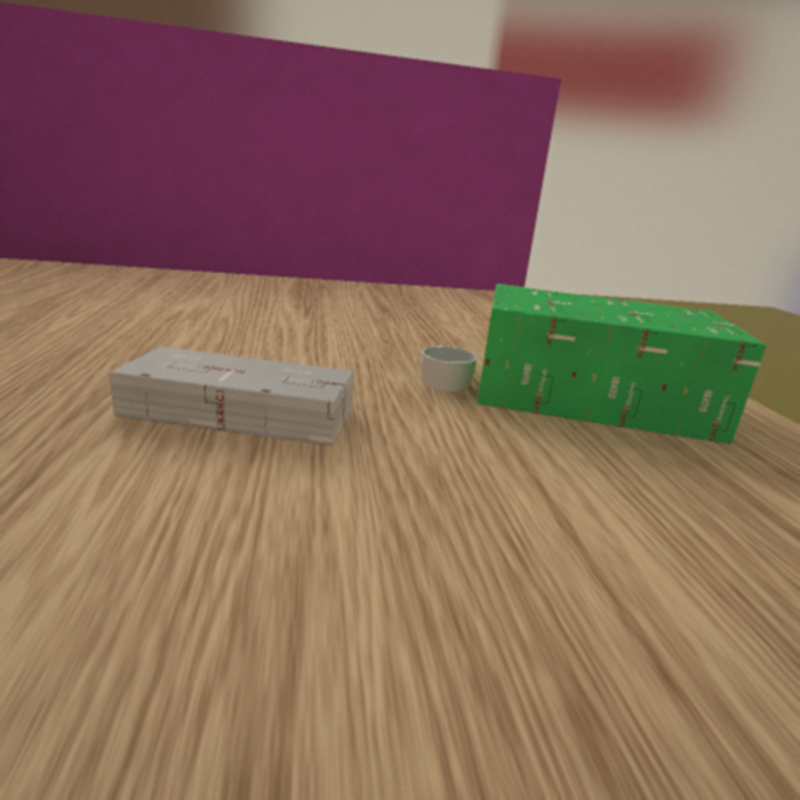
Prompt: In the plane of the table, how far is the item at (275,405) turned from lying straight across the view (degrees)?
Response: 7 degrees.

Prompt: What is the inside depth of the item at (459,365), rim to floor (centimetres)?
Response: 1.6 cm.

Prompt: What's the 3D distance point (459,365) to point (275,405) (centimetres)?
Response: 14.0 cm.

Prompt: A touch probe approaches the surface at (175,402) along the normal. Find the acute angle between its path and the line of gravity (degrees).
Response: 90 degrees.

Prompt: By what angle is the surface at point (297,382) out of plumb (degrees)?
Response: 90 degrees.

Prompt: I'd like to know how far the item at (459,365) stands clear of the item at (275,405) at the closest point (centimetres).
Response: 7.0 cm.

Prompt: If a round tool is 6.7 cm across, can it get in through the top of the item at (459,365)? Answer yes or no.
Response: No.

